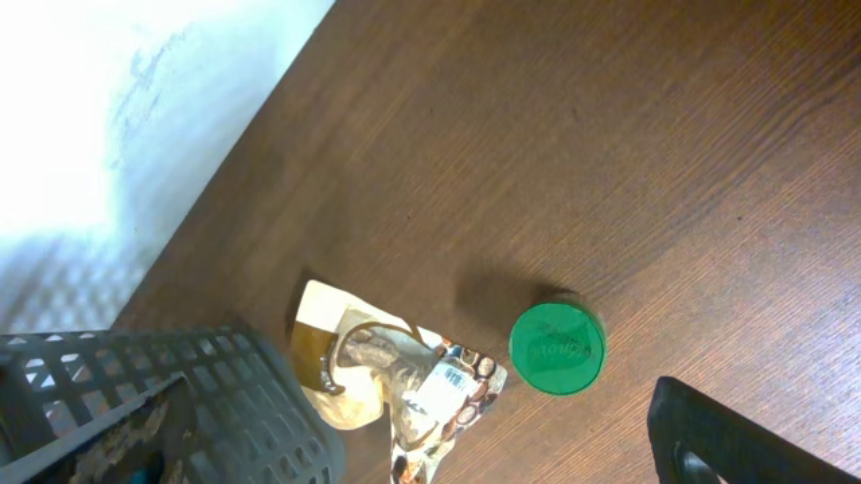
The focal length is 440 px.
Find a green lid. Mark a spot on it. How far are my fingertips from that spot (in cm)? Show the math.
Where the fingertips would meet: at (425, 400), depth: about 9.5 cm
Green lid: at (557, 343), depth: about 30.6 cm
Forward = object depth - fingertip depth = 30.6 - 9.5 = 21.1 cm
Right of the fingertips: about 9.2 cm
Down from the fingertips: about 3.7 cm
Total distance = sqrt(forward^2 + right^2 + down^2) = sqrt(21.1^2 + 9.2^2 + 3.7^2) = 23.3 cm
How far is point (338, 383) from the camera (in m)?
0.422
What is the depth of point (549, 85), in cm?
39.1
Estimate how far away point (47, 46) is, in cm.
33.0
